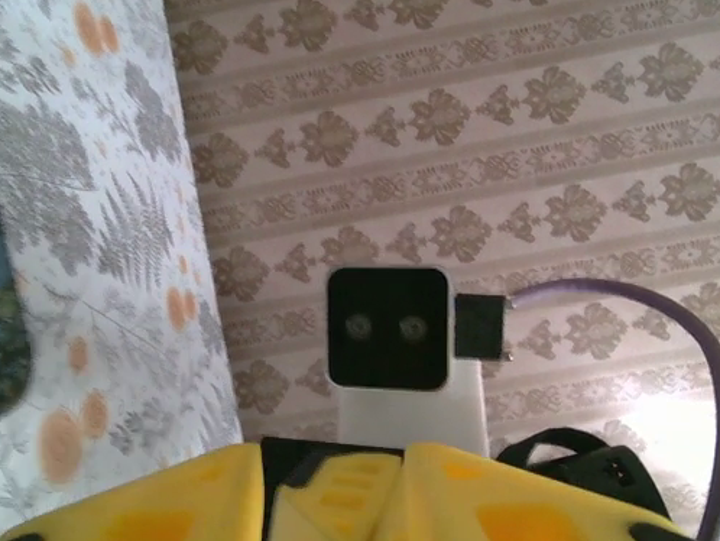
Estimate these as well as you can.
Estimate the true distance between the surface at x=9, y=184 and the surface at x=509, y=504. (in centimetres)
I get 30.2cm.
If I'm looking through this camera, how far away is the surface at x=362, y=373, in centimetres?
17.7cm from the camera.
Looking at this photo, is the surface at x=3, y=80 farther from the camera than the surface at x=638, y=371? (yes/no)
No.
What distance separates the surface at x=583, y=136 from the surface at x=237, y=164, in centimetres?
About 41.2cm.
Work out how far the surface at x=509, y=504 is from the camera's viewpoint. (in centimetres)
It's about 7.3cm away.
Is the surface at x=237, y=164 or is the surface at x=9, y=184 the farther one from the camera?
The surface at x=237, y=164 is deeper.
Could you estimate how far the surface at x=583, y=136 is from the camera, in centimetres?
Its depth is about 67.5cm.
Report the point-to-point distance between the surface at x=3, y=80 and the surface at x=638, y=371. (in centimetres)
Somewhere around 69.2cm.
